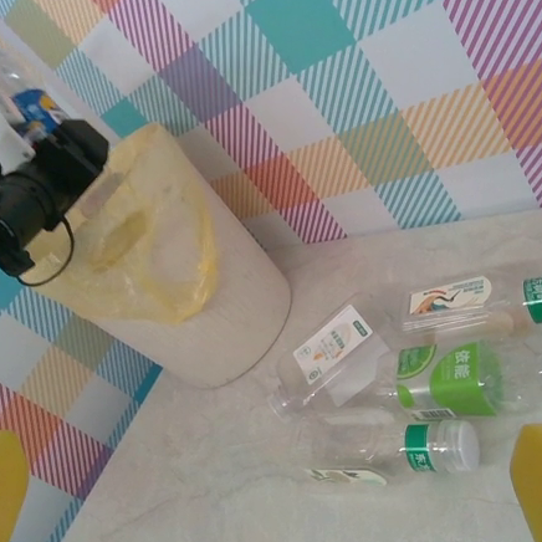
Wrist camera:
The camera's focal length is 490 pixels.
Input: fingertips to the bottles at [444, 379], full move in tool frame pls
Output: right: 15.2 centimeters, down: 19.0 centimeters and forward: 25.6 centimeters
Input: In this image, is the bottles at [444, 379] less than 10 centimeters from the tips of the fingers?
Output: nope
